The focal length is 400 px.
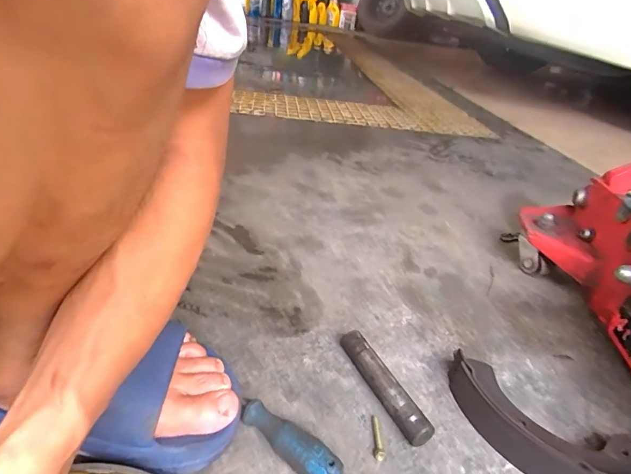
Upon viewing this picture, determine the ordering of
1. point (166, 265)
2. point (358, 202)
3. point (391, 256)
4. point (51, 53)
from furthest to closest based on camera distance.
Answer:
1. point (358, 202)
2. point (391, 256)
3. point (166, 265)
4. point (51, 53)

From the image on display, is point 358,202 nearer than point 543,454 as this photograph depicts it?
No

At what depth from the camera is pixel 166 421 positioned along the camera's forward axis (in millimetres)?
327

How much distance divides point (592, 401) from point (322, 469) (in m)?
0.314

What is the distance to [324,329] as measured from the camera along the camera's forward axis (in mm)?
478

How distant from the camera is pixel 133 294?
24.6 centimetres

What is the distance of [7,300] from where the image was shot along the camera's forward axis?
9.19 inches

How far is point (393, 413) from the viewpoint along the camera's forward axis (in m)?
0.382

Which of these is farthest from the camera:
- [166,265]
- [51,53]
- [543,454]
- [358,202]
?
[358,202]

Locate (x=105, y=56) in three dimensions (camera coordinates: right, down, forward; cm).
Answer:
(-5.7, -4.9, 10.6)

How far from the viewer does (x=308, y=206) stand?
72.8 centimetres

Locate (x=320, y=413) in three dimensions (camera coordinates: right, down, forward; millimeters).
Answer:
(4, 164, 387)

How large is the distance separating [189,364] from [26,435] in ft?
0.538

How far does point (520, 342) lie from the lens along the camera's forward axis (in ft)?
1.639

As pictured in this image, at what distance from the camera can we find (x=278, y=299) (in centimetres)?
51.0

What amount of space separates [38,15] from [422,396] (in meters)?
0.424

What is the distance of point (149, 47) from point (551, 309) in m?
0.606

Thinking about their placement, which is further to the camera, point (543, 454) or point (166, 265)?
point (543, 454)

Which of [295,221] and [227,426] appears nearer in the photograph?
[227,426]

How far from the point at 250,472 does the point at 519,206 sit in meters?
0.737

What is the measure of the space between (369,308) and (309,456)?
8.92 inches

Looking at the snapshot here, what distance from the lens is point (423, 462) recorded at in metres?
0.357

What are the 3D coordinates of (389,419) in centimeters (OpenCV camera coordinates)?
(6.9, 17.1, 38.9)
